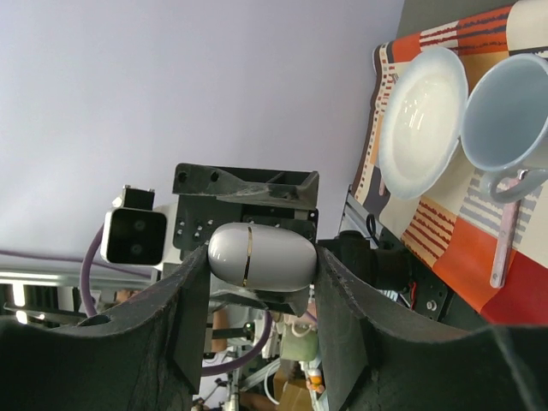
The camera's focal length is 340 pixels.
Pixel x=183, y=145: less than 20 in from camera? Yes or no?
no

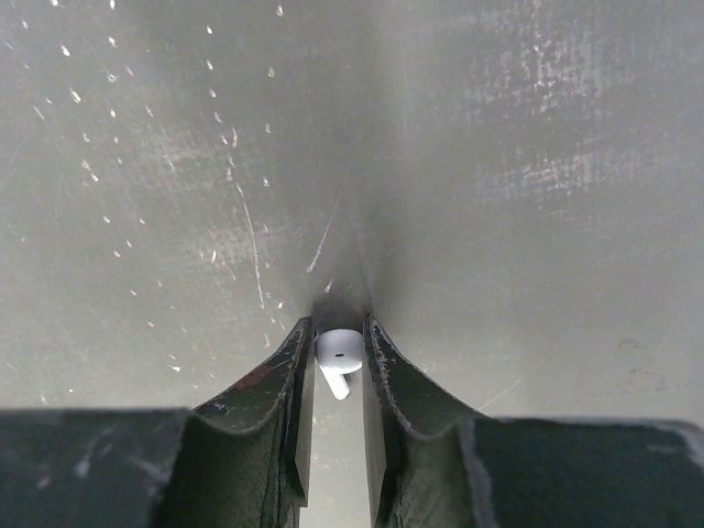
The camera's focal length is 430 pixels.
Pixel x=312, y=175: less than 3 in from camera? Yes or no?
no

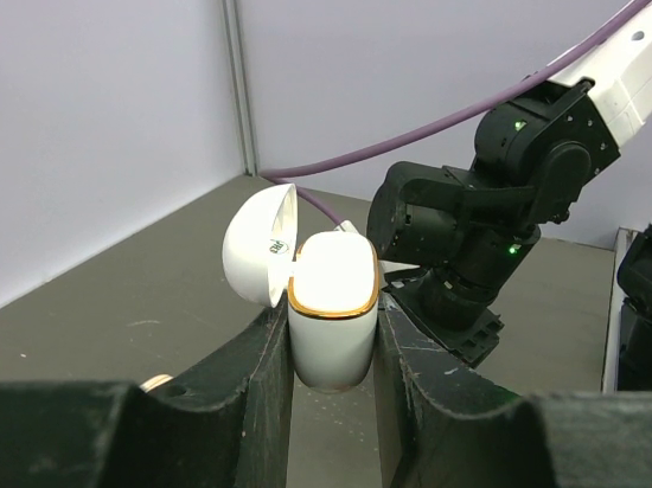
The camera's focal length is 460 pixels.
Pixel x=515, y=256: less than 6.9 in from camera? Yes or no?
no

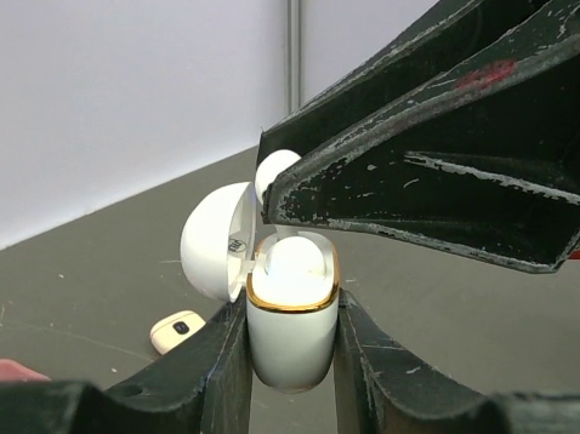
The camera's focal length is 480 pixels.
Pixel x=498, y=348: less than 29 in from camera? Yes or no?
yes

